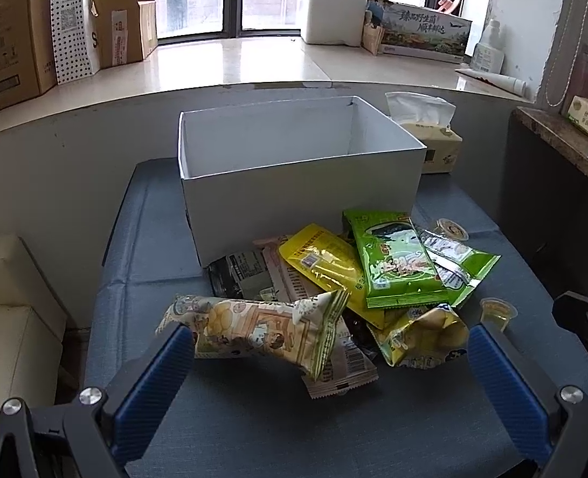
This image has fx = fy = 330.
1. Find the distance between the green packet at <393, 260> and the point at <420, 465>. Answer in a sentence.
A straight line from the green packet at <393, 260> to the point at <420, 465> would be 20.1 centimetres long.
2. How much distance separates the camera from the empty white box at <301, 173>? Answer in a sentence.
The distance from the camera to the empty white box at <301, 173> is 34.5 centimetres.
3. What's the z-distance of the beige biscuit packet at <259, 330> from the camera? Answer in a sentence.
From where the picture was taken, the beige biscuit packet at <259, 330> is about 24.2 centimetres away.
4. State how much farther from the camera the yellow packet at <323, 264> is than the blue table at <285, 436>. Answer in a sentence.
Relative to the camera, the yellow packet at <323, 264> is deeper than the blue table at <285, 436> by 6.3 centimetres.
5. Say how far the small jelly cup at <497, 313> is from the yellow packet at <323, 264>. Answer in a sentence.
The direct distance between the small jelly cup at <497, 313> and the yellow packet at <323, 264> works out to 20.2 centimetres.
6. Depth difference? the point at <544, 191> vs. the point at <281, 227>. Answer in a sentence.
The depth offset of the point at <544, 191> relative to the point at <281, 227> is 46.4 centimetres.
